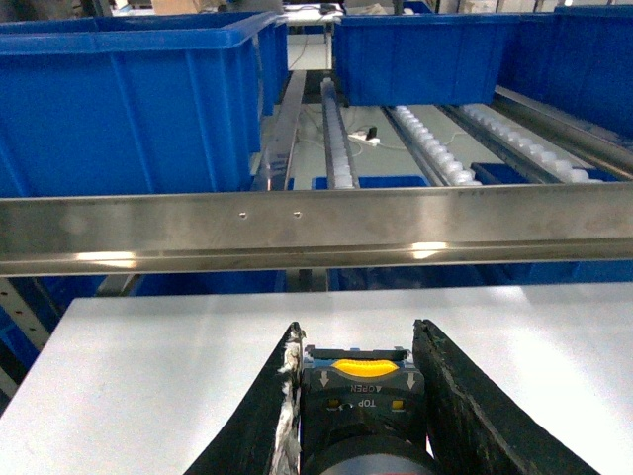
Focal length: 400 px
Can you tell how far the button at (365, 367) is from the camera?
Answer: 3.4 in
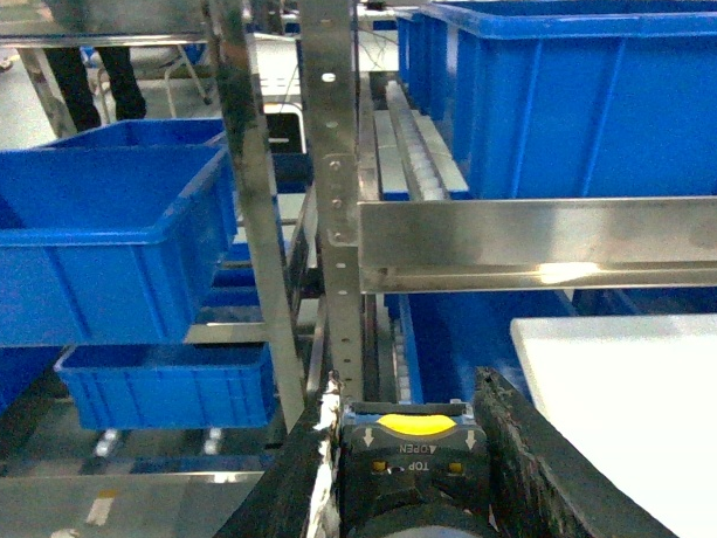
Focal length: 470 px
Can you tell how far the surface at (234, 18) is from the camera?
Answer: 16.7 in
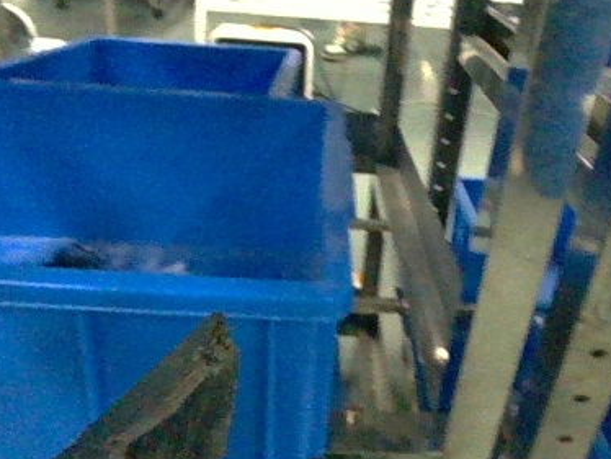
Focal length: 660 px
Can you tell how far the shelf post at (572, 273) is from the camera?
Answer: 16.9 in
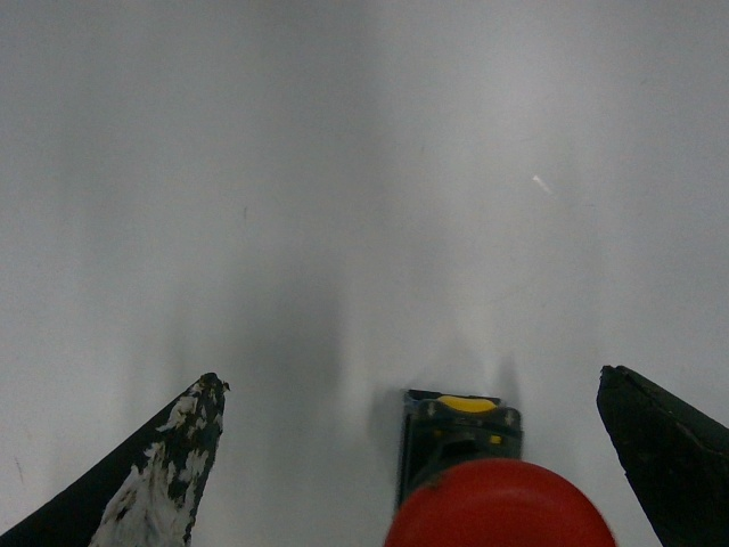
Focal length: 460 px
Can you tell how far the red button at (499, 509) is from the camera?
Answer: 2.6 in
